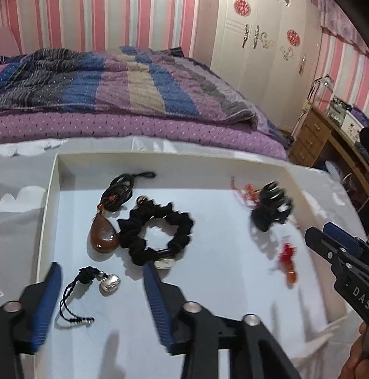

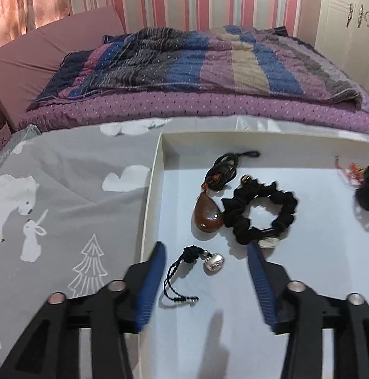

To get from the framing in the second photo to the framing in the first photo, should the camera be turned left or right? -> right
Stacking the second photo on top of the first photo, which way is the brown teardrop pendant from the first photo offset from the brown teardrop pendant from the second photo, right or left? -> left
